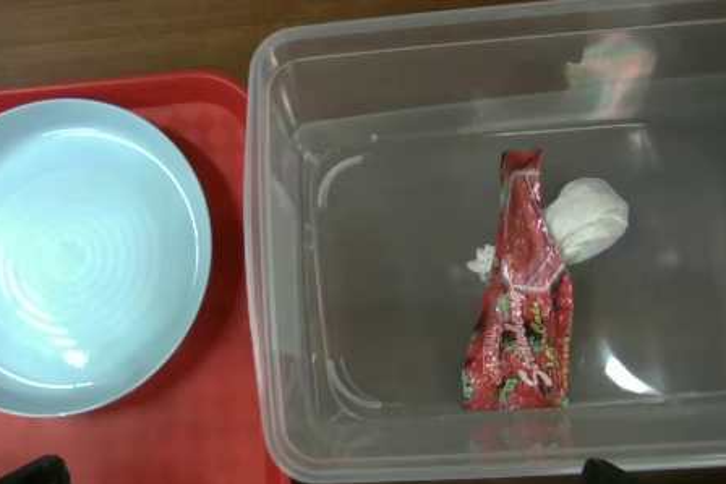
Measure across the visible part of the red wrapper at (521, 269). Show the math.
Real size ≈ 13.2 cm
Endpoints: (513, 409), (529, 150)
Size in the image = √((529 − 513)² + (409 − 150)²) = 259 px
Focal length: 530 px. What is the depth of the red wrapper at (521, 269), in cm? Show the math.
Depth = focal length × real size / size in the image = 530 × 13.2 / 259 = 27.0 cm
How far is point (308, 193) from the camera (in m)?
0.311
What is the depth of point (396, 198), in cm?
31.0
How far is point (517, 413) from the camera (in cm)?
27.7
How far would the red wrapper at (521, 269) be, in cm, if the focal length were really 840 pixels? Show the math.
Depth = focal length × real size / size in the image = 840 × 13.2 / 259 = 42.8 cm
